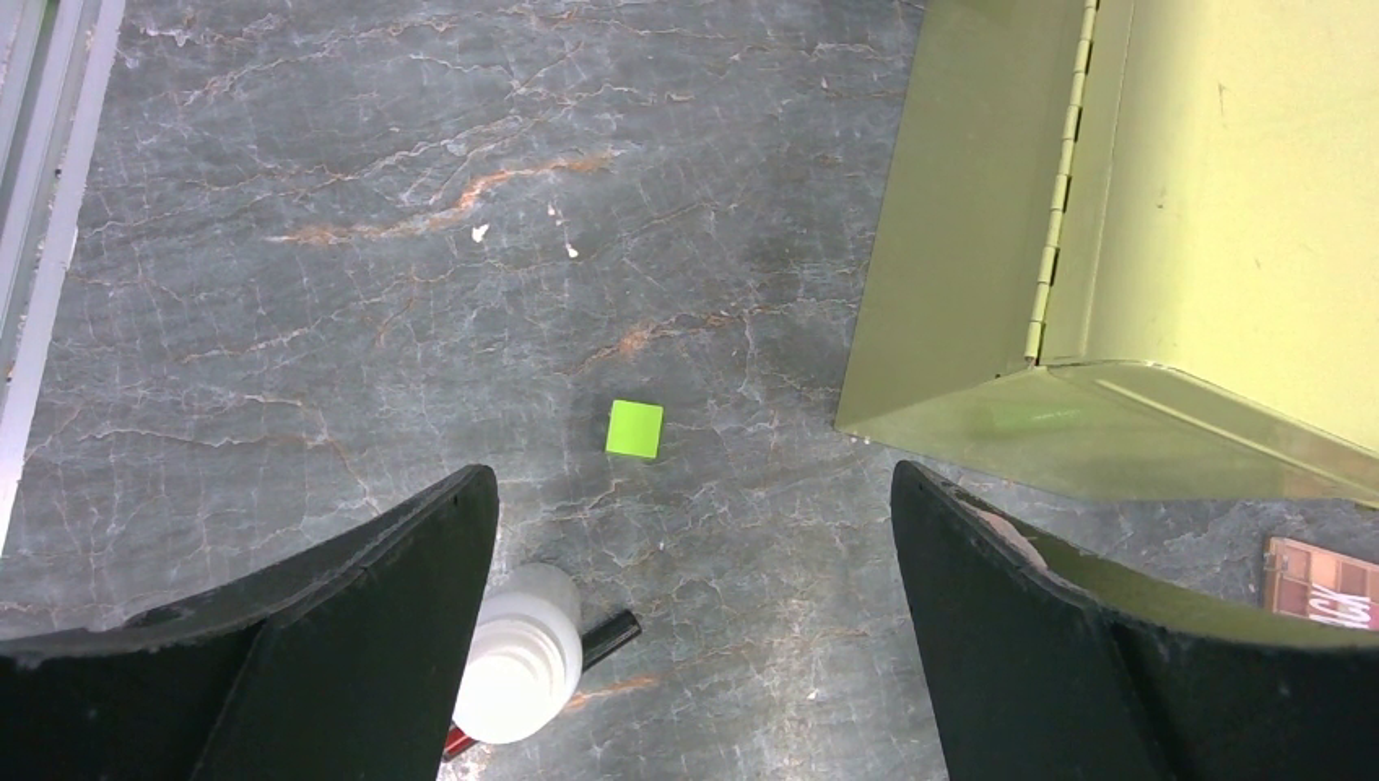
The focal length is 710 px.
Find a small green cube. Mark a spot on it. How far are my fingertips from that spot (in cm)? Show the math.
Where the fingertips would meet: at (691, 480), depth ~ 14.9 cm
Small green cube: at (635, 423), depth ~ 33.3 cm
Forward = object depth - fingertip depth = 33.3 - 14.9 = 18.4 cm
Right of the fingertips ~ -2.9 cm
Down from the fingertips ~ -0.4 cm
Distance = sqrt(forward**2 + right**2 + down**2) = sqrt(18.4**2 + (-2.9)**2 + (-0.4)**2) = 18.6 cm
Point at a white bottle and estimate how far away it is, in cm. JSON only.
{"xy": [524, 666], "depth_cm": 19.5}
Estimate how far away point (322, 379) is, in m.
0.337
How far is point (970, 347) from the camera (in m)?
0.249
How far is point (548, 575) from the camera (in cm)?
32.1
